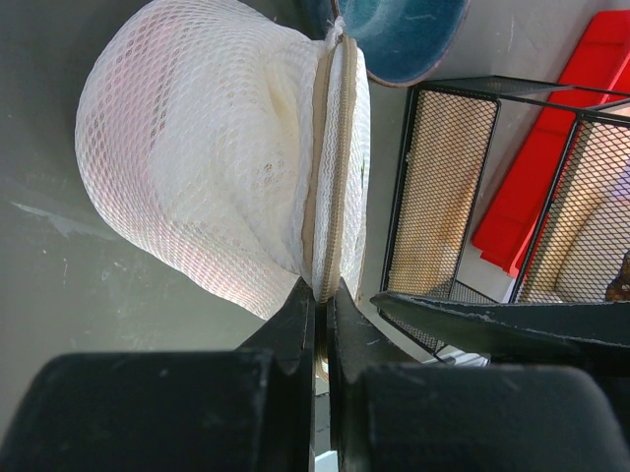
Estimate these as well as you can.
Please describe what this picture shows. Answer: A black gripper is at the zippered edge of a white mesh bag, with a blue bowl, a black wire mesh container and a bright red plastic object nearby.
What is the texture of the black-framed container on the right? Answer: Its sides are made of a fine metal mesh with many small openings.
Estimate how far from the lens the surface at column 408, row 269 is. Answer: about 49.5 cm
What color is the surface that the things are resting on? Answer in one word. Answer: Gray
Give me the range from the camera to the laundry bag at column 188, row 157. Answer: about 16.0 cm
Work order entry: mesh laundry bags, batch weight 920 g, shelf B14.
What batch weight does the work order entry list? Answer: The entry lists a batch weight of 920 g.
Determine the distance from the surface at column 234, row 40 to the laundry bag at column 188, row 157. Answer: about 5.3 cm
